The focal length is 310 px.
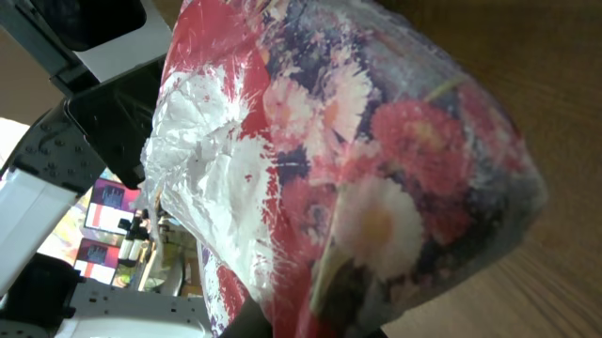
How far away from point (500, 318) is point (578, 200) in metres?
0.131

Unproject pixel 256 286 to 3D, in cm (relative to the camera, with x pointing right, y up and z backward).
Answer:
(-1.0, -2.8, -7.2)

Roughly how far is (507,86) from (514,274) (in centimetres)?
21.2

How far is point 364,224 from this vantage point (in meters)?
0.070

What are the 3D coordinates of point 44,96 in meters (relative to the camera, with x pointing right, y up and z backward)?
(-0.631, 0.180, -0.751)

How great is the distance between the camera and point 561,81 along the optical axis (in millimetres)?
310

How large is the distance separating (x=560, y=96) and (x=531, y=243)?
0.499 feet

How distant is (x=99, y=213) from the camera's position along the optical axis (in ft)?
7.753

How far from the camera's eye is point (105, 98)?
0.178 metres

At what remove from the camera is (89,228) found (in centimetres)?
245.7

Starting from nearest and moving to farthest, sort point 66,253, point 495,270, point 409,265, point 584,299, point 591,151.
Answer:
1. point 409,265
2. point 584,299
3. point 591,151
4. point 495,270
5. point 66,253

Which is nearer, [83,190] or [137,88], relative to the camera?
[137,88]

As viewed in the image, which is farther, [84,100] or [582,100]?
[582,100]

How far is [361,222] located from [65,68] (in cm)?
25.9

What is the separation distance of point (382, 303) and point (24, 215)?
335 millimetres

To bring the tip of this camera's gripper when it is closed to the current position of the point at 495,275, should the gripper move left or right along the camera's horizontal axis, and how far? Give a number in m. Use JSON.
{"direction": "right", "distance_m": 0.201}

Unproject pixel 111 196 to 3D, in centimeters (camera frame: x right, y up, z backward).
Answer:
(-143.5, -21.8, -233.0)

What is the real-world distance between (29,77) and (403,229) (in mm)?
966

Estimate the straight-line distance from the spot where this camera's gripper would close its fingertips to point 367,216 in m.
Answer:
0.038

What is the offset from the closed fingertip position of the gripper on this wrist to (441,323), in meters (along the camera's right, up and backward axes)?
(0.161, -0.139, -0.244)

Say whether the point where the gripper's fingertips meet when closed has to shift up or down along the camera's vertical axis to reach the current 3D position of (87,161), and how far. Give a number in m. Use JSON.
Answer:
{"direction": "up", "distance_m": 0.040}

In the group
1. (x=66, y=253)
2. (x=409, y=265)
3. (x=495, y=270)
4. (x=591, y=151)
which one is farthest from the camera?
(x=66, y=253)

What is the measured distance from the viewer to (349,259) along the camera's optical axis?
68mm

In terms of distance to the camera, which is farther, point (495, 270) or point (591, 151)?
point (495, 270)

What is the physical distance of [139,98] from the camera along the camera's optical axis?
18.1cm

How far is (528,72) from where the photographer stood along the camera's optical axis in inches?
13.39

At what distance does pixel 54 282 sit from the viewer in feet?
1.251
